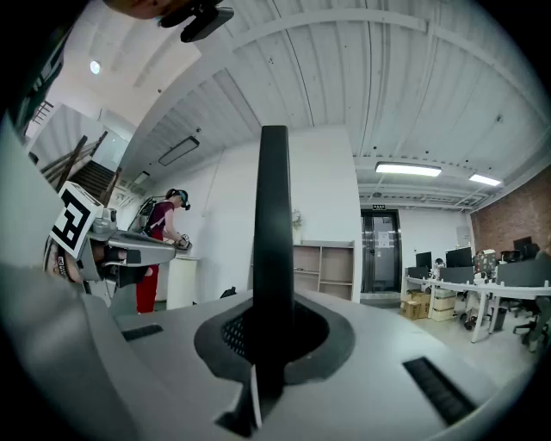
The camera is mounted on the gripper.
### What distance separates the point at 207,260 from the camera? Round it. Reply in plain English.
The camera sees the point at 207,260 at a depth of 1.6 metres.

### What distance separates the point at 247,227 from the camera? Round it. Reply in plain English.
The camera sees the point at 247,227 at a depth of 1.5 metres.

### What distance separates the point at 388,284 from the camera? Round it. Reply in plain English.
The camera sees the point at 388,284 at a depth of 2.8 metres.

### What distance separates the point at 299,258 from the camera? Round it. Reply in plain English.
The camera sees the point at 299,258 at a depth of 1.2 metres.

### What distance separates the point at 235,222 from the camera? Round it. Reply in plain English.
The camera sees the point at 235,222 at a depth of 1.6 metres.

### What distance separates the point at 232,208 from the camera? Round it. Reply in plain English.
The camera sees the point at 232,208 at a depth of 1.7 metres.

